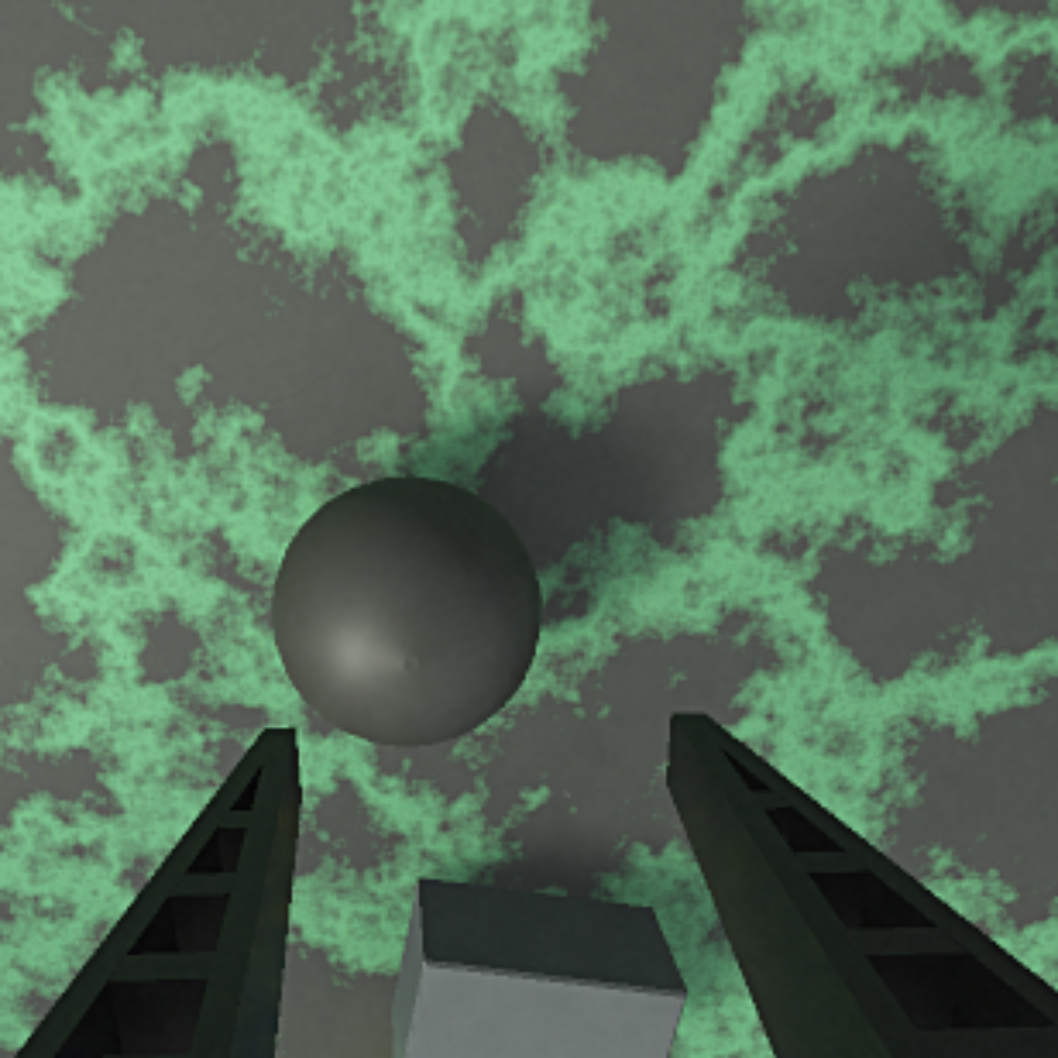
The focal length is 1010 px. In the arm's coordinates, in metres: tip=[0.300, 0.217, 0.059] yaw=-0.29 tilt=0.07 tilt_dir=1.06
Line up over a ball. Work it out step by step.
Ball: at (407, 613)
Spot straight below the gripper: (452, 613)
Gap right in the picture: about -0.009 m
Gap up in the picture: about 0.001 m
Picture right, in the arm's axes = (cos(yaw), sin(yaw)) = (cos(-0.29), sin(-0.29)) = (0.958, -0.286)
Picture up, in the arm's axes = (-sin(yaw), cos(yaw)) = (0.286, 0.958)
Move = gap right * picture right + gap up * picture up = -0.009 * (0.958, -0.286) + 0.001 * (0.286, 0.958) = (-0.008, 0.004) m
Target = tip + move = (0.300, 0.217) + (-0.008, 0.004) = (0.292, 0.221) m
Distance to move = sqrt((-0.008)^2 + 0.004^2) = 0.009 m
Lined up before the move (within 0.02 m)? 0.009 < 0.02, so yes
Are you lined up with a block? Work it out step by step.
Block: at (534, 1004)
Spot straight below the gripper: (452, 613)
Gap right in the picture: about 0.018 m
Gap up in the picture: about -0.106 m
Picture right, in the arm's axes = (cos(yaw), sin(yaw)) = (cos(-0.29), sin(-0.29)) = (0.958, -0.286)
Picture up, in the arm's axes = (-sin(yaw), cos(yaw)) = (0.286, 0.958)
Move = gap right * picture right + gap up * picture up = 0.018 * (0.958, -0.286) + (-0.106) * (0.286, 0.958) = (-0.013, -0.107) m
Target = tip + move = (0.300, 0.217) + (-0.013, -0.107) = (0.287, 0.110) m
Distance to move = sqrt((-0.013)^2 + (-0.107)^2) = 0.108 m
Lined up (within 0.02 m)? 0.108 >= 0.02, so no
